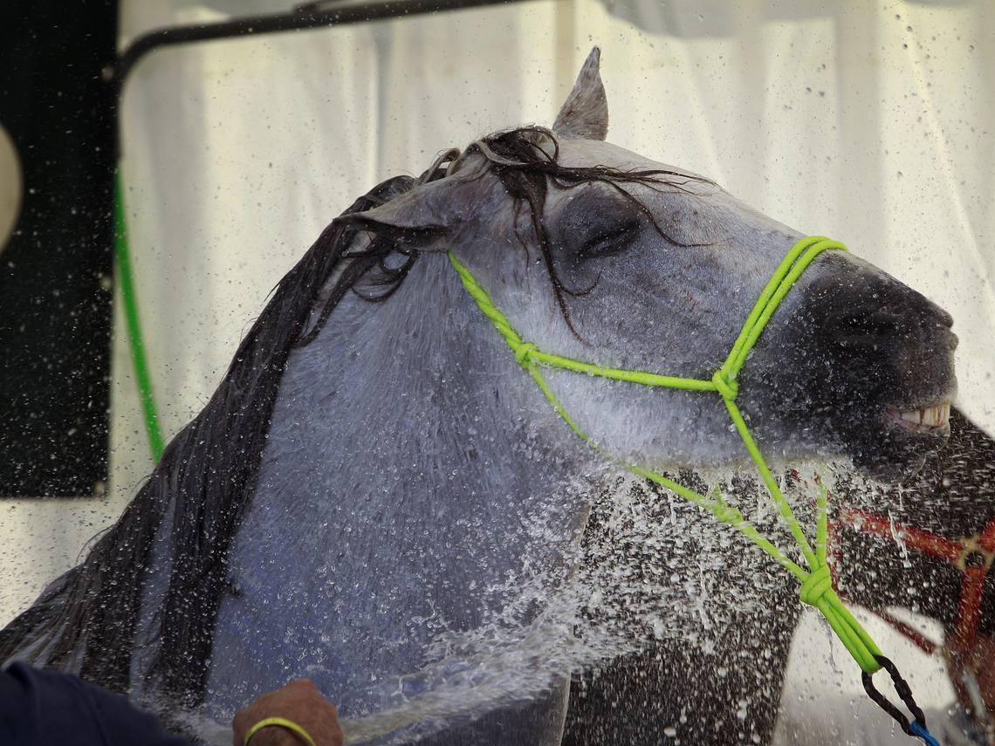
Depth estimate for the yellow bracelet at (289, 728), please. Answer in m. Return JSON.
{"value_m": 1.23}

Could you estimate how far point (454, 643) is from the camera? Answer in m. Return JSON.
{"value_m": 1.47}

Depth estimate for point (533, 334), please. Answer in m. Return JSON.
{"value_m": 1.50}

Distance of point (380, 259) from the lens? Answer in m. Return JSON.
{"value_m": 1.58}

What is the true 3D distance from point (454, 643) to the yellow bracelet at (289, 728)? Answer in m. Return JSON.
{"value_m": 0.27}

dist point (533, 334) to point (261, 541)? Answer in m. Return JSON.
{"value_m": 0.40}

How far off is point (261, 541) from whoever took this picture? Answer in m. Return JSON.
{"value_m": 1.51}

